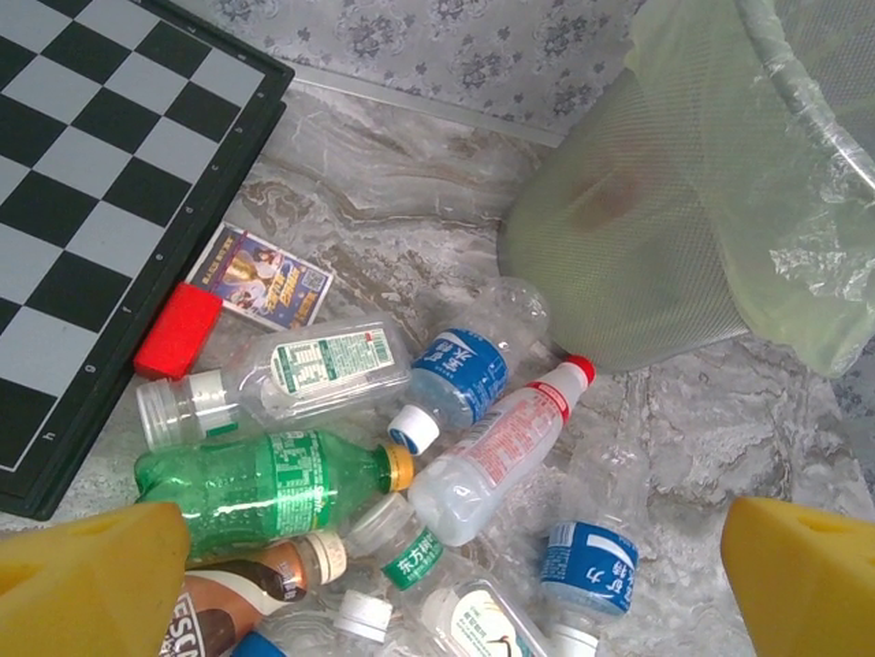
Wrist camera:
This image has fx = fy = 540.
Prompt: When packing items in order from the camera's right side to its left side, would the gripper be packed after the brown Nescafe bottle at <226, 596>?
A) no
B) yes
Response: A)

Prompt: Going by the picture, should the green bottle at <271, 486> be shifted left or right to make it less off-centre?
A) left
B) right
Response: B)

Prompt: In pixel coordinates where y counts downward from the top row, which of the green bottle at <271, 486> or the red block at <178, 336> has the larger y value?
A) the green bottle
B) the red block
Response: A)

Prompt: When the brown Nescafe bottle at <226, 596> is dragged toward the photo's centre, which side of it trails, left or right?
A) right
B) left
Response: B)

